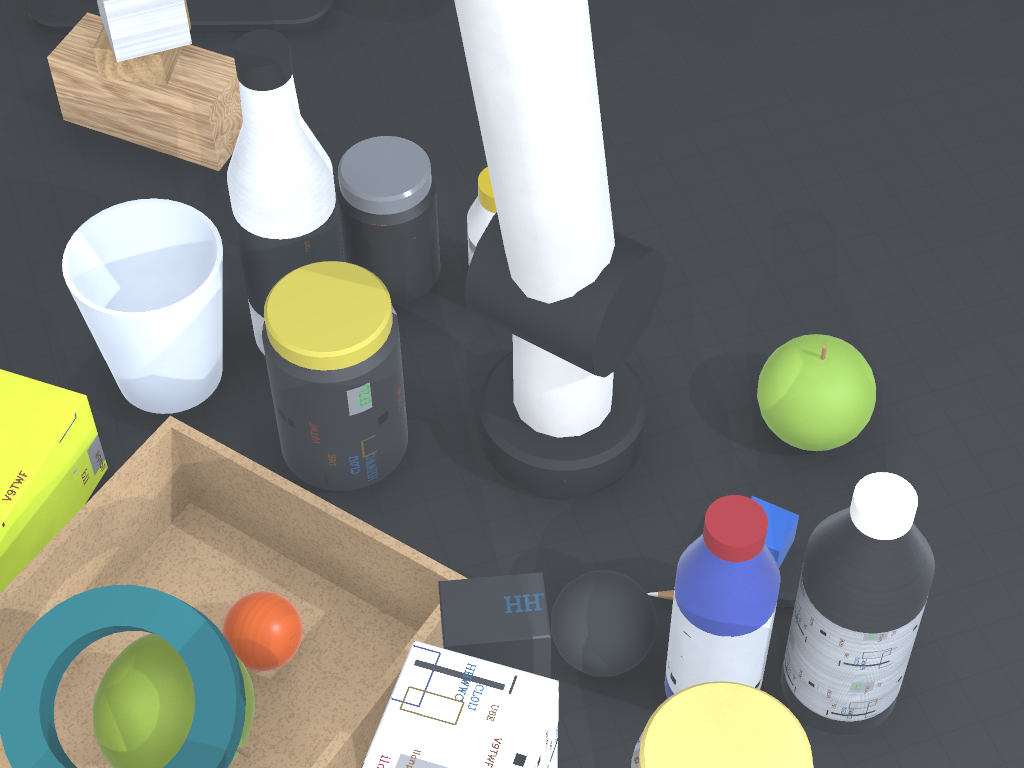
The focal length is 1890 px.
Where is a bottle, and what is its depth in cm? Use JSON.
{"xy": [277, 175], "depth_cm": 104.6}
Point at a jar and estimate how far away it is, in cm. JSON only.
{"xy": [390, 214], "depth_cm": 113.2}
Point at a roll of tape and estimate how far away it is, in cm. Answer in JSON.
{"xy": [101, 619], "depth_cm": 92.2}
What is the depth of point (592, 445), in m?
1.081
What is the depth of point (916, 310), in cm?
118.9
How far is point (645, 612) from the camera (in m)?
0.998
